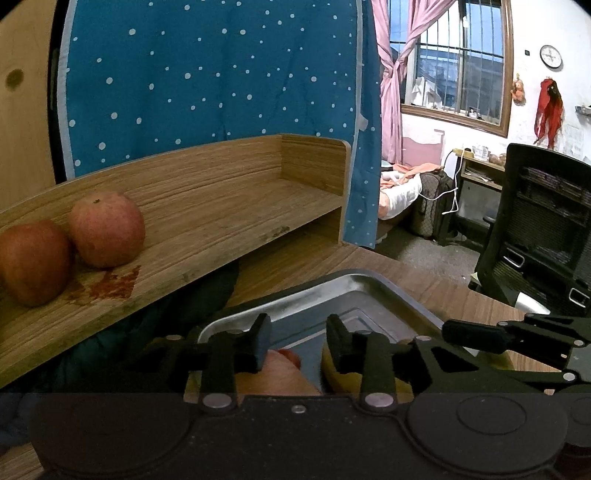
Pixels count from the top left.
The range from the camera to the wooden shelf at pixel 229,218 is 27 cm.
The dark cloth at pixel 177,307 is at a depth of 22 cm.
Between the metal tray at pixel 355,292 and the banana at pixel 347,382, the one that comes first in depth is the banana.
